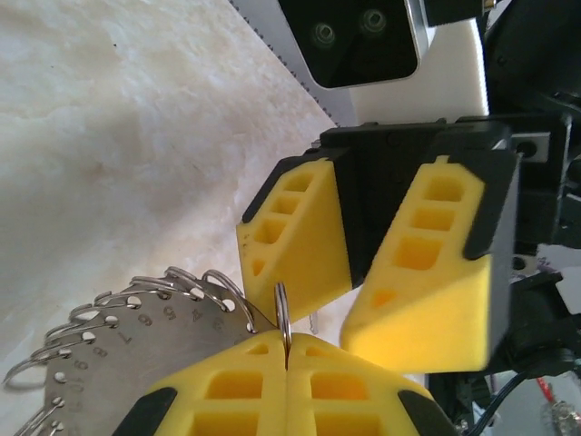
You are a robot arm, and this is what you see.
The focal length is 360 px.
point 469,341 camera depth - 8.6 cm
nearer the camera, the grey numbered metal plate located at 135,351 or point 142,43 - the grey numbered metal plate located at 135,351
